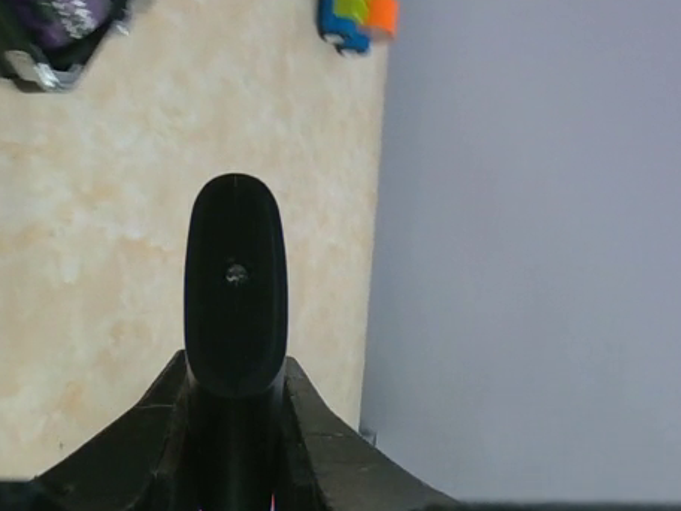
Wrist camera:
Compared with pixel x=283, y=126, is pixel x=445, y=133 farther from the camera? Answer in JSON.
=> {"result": true}
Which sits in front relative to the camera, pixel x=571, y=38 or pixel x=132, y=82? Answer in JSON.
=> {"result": "pixel x=132, y=82"}
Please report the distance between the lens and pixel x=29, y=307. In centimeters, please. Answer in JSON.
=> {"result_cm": 28.6}
